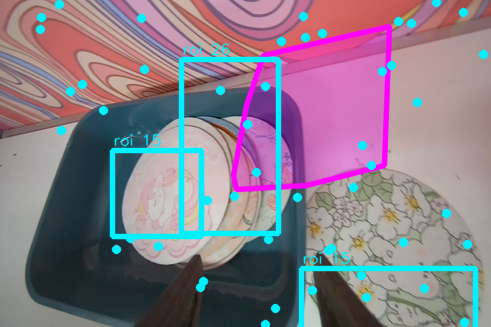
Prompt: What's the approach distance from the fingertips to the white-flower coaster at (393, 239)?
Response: Roughly 9.5 cm.

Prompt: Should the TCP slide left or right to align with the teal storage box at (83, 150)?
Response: Left.

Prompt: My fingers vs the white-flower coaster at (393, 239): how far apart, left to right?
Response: Right by 15.1 cm.

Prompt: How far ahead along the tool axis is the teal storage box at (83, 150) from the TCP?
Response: Roughly 21.2 cm.

